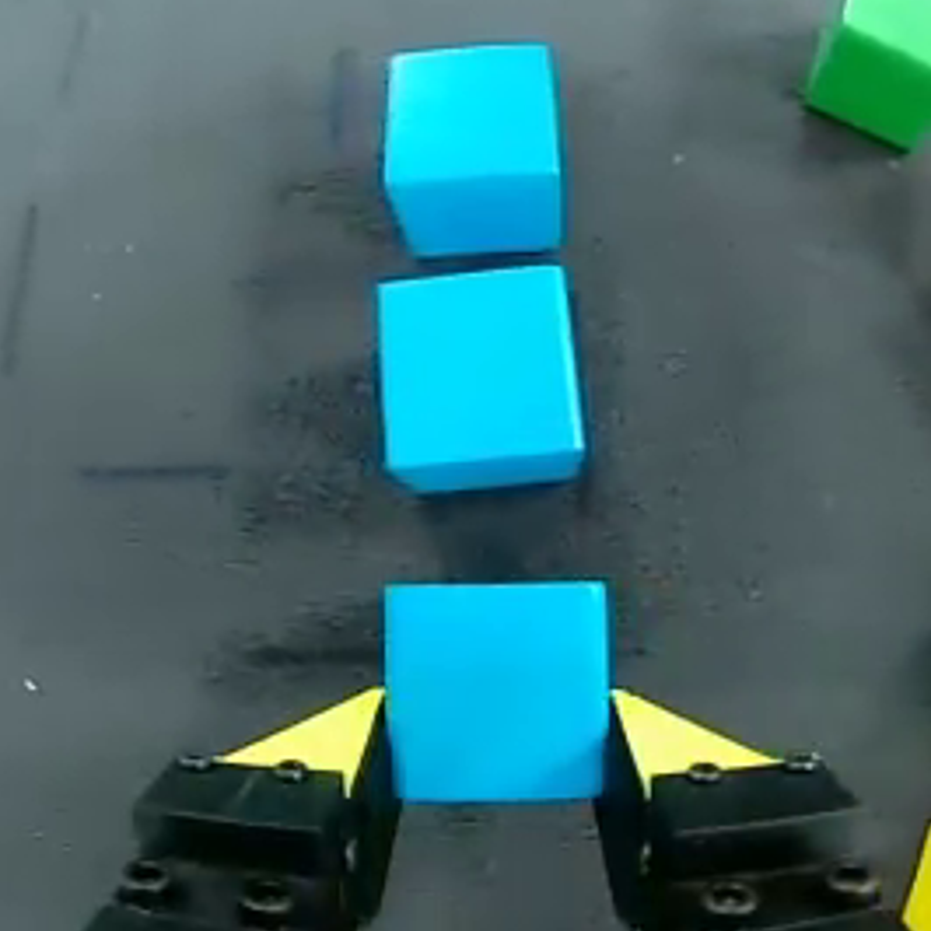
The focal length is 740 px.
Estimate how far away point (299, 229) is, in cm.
15.2
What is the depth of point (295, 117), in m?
0.159
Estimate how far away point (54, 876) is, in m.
0.121
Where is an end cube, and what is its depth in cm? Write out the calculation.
Pixel: (498, 694)
Opposite edges: (386, 693), (610, 693)
Span in pixels = 610 - 386 = 224 px
Real span ≈ 3.2 cm
Depth = focal length · real span / span in pixels = 740 · 3.2 / 224 = 10.6 cm
